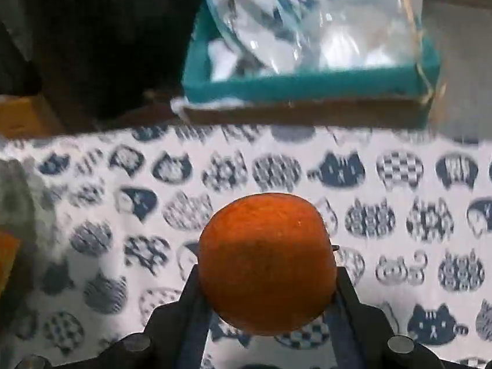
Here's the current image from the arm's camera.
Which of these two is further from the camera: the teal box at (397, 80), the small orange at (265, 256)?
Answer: The teal box
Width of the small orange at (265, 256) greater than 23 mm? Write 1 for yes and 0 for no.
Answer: 1
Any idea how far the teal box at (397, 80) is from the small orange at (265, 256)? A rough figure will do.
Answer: 41 cm
